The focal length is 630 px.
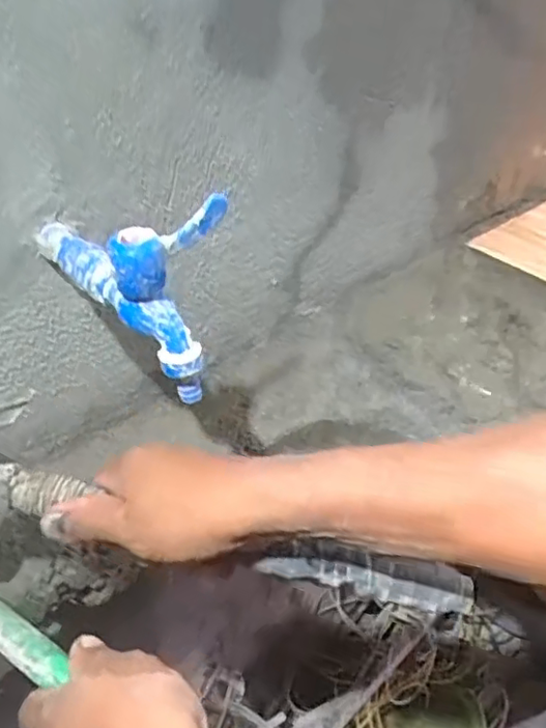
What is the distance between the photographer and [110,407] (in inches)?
22.80

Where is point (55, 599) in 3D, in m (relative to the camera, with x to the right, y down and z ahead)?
(-0.174, 0.188, 0.505)

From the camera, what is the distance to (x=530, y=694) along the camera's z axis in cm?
118.8

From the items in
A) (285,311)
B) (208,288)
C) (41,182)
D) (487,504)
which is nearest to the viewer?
(487,504)

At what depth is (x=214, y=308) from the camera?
0.598 m

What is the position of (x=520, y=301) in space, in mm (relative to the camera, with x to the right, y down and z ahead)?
(276, -70, 707)

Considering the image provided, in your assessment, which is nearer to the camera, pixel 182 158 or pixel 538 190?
pixel 182 158

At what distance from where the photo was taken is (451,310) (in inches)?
27.80

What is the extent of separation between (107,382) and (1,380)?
0.100 m

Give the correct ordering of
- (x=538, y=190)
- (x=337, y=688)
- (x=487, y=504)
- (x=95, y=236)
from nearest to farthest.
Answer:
(x=487, y=504), (x=95, y=236), (x=538, y=190), (x=337, y=688)

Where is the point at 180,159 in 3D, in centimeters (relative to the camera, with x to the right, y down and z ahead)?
(-7.1, -15.8, 49.0)

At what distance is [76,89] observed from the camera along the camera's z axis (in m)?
0.410

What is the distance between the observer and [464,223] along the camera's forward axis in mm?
847

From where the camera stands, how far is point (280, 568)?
386 millimetres

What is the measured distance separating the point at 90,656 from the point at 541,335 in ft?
1.757

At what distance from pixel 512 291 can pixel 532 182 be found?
0.261 m

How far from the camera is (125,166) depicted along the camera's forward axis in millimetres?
463

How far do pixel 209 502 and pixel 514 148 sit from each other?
695 mm

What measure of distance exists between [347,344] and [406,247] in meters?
0.166

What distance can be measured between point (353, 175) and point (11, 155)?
35.0cm

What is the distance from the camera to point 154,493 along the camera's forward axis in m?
0.347

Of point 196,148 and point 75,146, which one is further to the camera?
point 196,148

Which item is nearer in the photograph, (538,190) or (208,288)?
(208,288)
